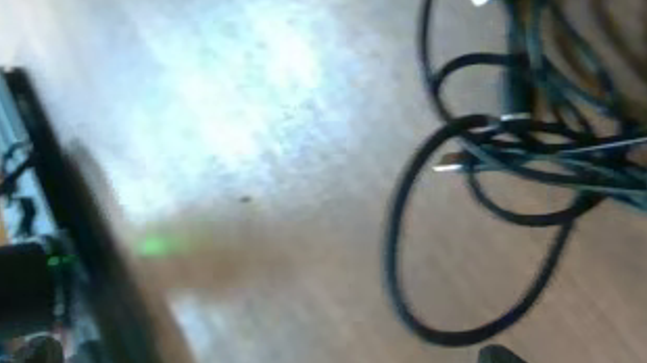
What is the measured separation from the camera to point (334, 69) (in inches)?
11.85

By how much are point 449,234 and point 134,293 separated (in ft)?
0.825

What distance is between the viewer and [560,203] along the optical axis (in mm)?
235

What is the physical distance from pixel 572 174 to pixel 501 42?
0.057 m

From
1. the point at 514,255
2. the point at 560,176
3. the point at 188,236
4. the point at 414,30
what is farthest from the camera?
the point at 188,236

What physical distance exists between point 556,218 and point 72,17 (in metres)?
0.383

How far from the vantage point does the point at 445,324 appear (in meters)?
0.273

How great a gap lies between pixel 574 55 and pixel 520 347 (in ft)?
0.341

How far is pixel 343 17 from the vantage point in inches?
11.62

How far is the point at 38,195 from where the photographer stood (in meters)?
0.481

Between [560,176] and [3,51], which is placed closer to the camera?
[560,176]

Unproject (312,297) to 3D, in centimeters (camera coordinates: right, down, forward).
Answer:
(-0.6, 5.4, 32.5)

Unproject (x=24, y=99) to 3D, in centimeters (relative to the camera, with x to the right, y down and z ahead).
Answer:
(-24.4, -6.7, 53.1)

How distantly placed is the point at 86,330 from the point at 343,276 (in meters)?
0.217

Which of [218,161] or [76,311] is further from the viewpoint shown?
[76,311]

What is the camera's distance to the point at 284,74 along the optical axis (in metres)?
0.324

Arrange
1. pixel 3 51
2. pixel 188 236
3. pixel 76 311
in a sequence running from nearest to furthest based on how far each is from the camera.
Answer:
pixel 188 236, pixel 76 311, pixel 3 51

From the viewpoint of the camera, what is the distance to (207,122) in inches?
14.64

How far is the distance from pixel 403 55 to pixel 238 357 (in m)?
0.190

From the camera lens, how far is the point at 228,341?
0.373 metres

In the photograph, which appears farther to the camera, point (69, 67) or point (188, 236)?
point (69, 67)

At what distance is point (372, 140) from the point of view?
0.290 m

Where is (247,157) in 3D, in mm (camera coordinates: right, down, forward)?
(-40, -13, 349)
